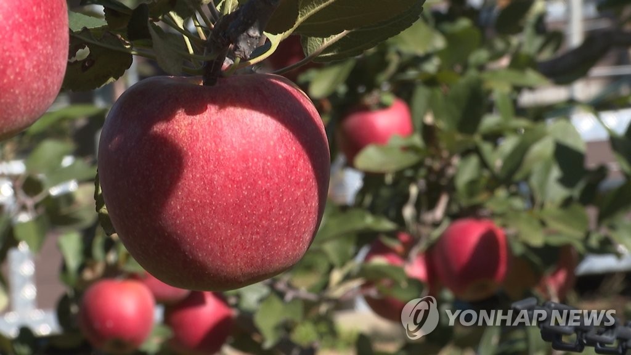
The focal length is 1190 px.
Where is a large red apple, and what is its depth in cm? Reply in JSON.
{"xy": [214, 178], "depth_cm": 45.3}
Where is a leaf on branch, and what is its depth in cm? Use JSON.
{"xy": [95, 59], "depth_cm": 47.0}
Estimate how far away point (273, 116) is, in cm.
46.1
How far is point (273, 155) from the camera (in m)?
0.458
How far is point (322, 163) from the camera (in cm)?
47.5
